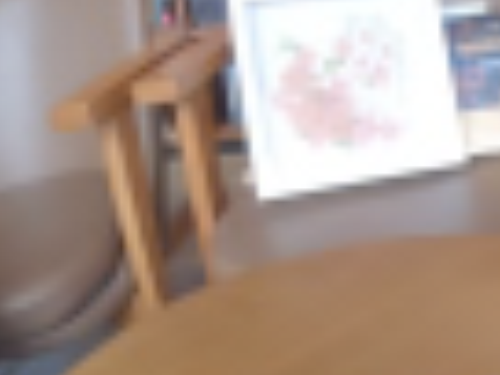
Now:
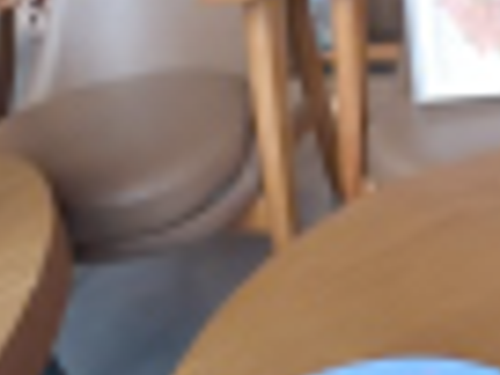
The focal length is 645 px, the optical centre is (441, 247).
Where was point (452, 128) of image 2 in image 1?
[293, 223]
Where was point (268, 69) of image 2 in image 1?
[124, 180]
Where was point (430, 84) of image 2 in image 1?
[268, 183]
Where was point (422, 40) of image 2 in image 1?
[258, 141]
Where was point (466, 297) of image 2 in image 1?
out of view
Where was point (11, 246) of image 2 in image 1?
out of view
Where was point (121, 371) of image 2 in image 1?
out of view
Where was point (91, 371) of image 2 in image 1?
out of view
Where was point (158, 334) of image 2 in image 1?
out of view
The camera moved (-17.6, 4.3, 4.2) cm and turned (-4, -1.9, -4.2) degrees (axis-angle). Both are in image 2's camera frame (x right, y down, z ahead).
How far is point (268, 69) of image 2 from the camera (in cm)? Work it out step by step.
In image 1: (124, 180)
Lens distortion: too large to triangulate
Estimated depth: about 76.3 cm
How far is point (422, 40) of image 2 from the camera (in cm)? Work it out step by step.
In image 1: (258, 141)
Lens distortion: too large to triangulate
Estimated depth: about 77.0 cm
